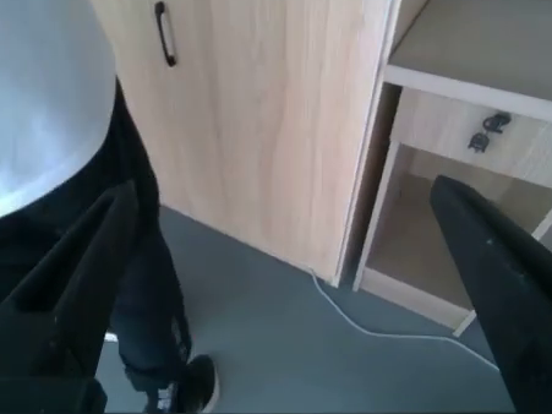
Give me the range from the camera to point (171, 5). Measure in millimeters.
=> 656 millimeters
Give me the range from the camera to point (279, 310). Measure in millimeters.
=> 996 millimeters
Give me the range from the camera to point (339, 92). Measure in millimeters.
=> 631 millimeters
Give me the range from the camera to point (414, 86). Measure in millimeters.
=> 575 millimeters
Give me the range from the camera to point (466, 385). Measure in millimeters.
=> 911 millimeters
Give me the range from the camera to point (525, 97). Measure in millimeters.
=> 528 millimeters
